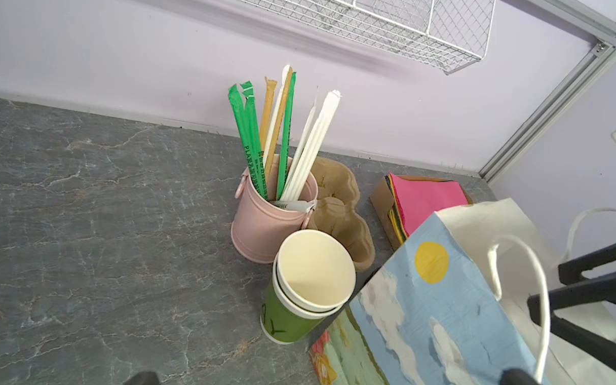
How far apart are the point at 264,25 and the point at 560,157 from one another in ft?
2.394

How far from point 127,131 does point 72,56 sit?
122 mm

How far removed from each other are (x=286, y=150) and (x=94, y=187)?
0.865ft

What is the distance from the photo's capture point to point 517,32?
657mm

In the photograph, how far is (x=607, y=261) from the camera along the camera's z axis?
0.241m

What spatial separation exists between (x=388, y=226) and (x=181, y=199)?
35.3 cm

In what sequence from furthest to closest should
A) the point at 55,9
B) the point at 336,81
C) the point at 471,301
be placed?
the point at 336,81 → the point at 55,9 → the point at 471,301

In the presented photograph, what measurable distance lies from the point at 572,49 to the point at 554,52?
43mm

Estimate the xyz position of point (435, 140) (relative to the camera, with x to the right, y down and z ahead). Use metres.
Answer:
(0.315, -0.119, 0.824)

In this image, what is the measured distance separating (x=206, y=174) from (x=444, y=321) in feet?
1.386

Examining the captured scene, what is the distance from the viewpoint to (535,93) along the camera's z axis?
2.564 feet

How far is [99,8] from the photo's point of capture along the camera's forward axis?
0.491 meters

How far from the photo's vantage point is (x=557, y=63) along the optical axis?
2.402 feet

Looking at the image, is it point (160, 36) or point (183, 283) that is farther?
point (160, 36)

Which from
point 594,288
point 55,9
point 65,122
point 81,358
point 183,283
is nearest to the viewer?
point 594,288

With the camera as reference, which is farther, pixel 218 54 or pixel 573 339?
pixel 218 54

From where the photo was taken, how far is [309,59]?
611 millimetres

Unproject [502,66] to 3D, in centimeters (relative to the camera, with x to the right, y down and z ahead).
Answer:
(41.4, -24.9, 70.9)

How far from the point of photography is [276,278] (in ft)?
1.161

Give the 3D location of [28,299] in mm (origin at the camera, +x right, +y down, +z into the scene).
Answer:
(-288, 104, 366)

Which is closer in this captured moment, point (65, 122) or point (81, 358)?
point (81, 358)

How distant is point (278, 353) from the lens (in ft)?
1.370

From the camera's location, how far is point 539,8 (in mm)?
629
